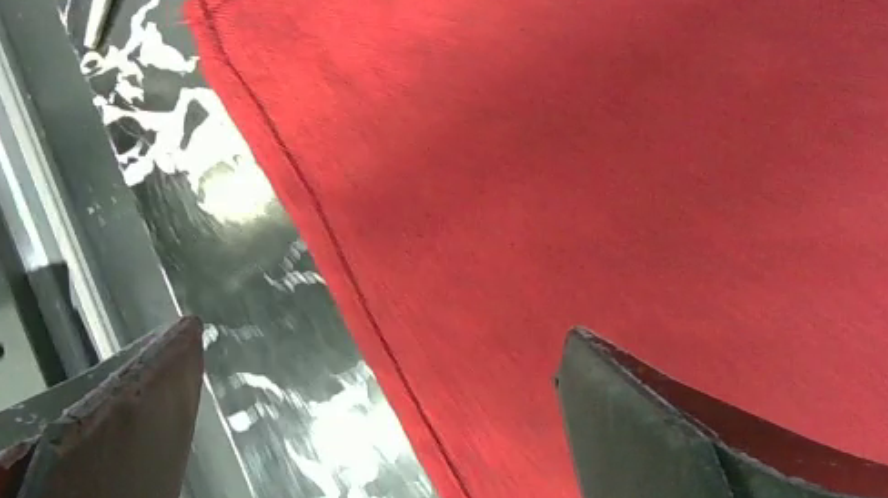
Q1. The cloth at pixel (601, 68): still ahead of the fingertips after they advance 6 cm in the direction they face? (yes/no)
A1. Yes.

Q2. Before grasping the cloth, does the gripper need to go left? (yes/no)
A2. No.

